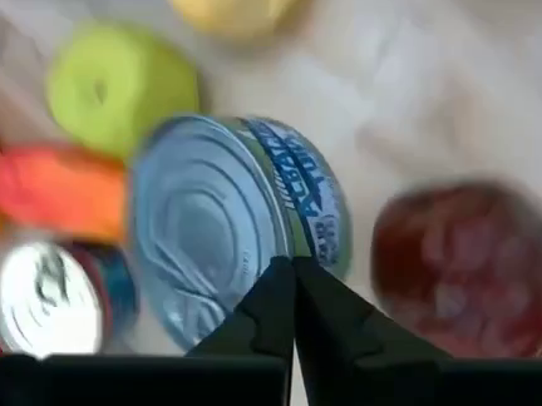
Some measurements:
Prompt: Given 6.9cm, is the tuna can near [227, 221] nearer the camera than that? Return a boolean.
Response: false

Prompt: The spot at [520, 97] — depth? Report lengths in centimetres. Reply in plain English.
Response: Estimated at 19.7cm.

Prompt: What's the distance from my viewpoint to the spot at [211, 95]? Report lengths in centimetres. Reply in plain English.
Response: It's 23.7cm away.

